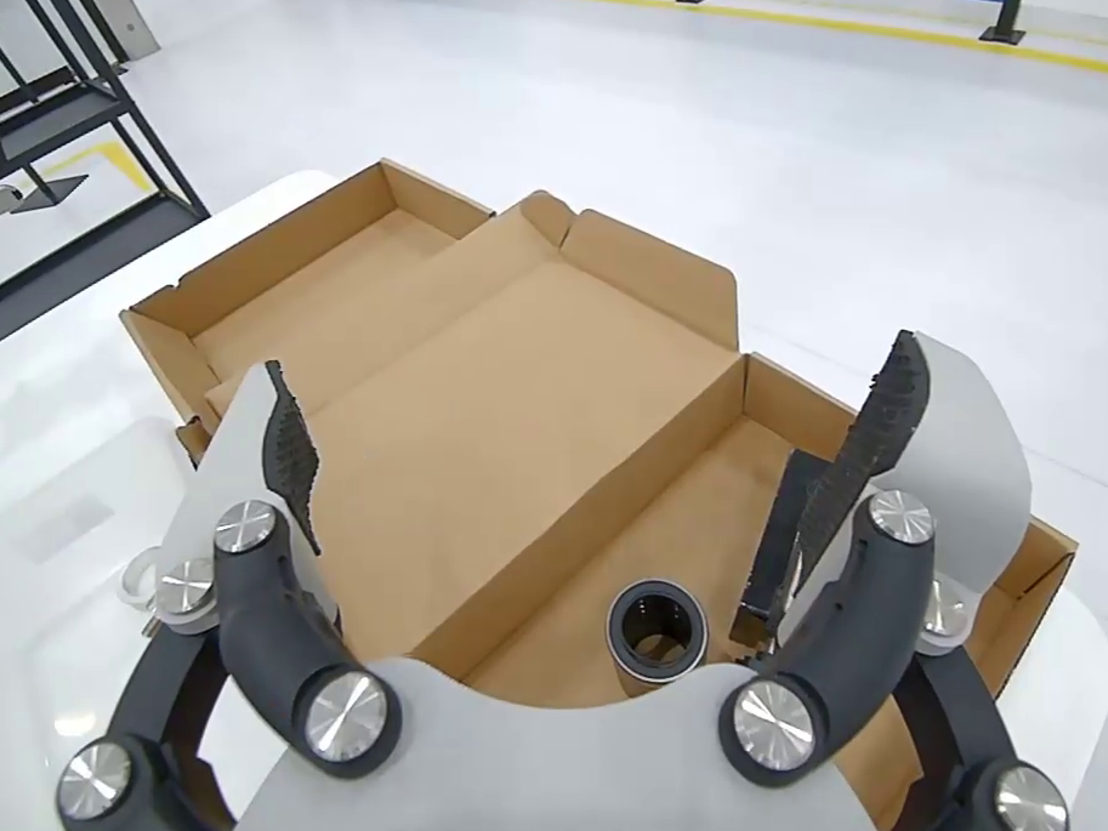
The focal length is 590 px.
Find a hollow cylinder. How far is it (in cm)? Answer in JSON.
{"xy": [653, 629], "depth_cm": 32.3}
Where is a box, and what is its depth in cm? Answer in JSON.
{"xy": [471, 416], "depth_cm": 41.0}
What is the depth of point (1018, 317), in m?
1.255
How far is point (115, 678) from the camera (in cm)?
37.9
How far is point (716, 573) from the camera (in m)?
0.371
